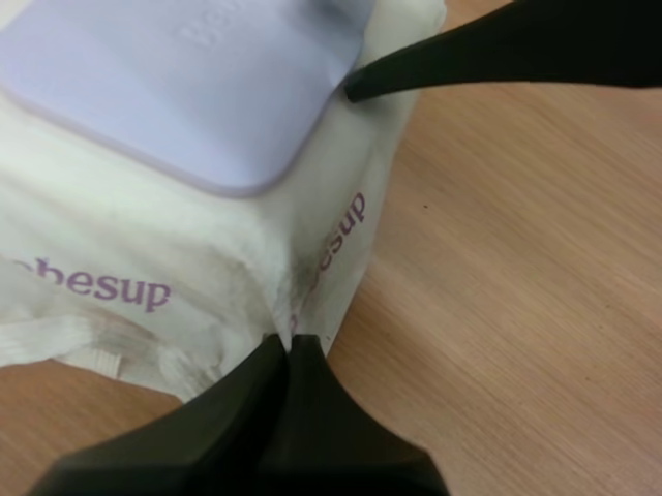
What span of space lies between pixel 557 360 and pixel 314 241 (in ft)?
0.43

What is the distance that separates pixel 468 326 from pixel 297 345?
0.325 feet

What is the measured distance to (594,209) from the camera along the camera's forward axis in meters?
0.23

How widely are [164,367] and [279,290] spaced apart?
0.171 ft

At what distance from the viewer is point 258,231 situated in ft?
0.38

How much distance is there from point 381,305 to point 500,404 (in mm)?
65

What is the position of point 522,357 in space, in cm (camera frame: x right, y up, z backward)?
(8.3, -5.0, -18.1)

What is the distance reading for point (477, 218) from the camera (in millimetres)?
207

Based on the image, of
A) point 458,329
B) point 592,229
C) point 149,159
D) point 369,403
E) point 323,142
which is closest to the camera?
point 149,159

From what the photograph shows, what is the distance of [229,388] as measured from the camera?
0.271 feet

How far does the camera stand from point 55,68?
106mm

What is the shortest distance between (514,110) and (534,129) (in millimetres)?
18

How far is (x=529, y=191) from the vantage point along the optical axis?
8.82 inches

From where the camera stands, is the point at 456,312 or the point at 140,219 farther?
the point at 456,312

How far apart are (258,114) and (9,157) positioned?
0.218 feet

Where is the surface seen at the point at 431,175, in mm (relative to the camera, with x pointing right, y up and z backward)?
(49, 38, -212)

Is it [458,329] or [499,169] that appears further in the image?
[499,169]

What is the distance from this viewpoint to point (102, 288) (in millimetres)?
117

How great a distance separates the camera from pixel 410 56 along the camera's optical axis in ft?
0.33

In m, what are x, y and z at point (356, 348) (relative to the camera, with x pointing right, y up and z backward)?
(0.007, -0.042, -0.166)

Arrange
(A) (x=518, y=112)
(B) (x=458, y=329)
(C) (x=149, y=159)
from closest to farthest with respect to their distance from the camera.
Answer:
(C) (x=149, y=159), (B) (x=458, y=329), (A) (x=518, y=112)

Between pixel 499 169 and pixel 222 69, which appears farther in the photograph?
pixel 499 169

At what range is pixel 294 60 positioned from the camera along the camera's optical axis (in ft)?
0.41
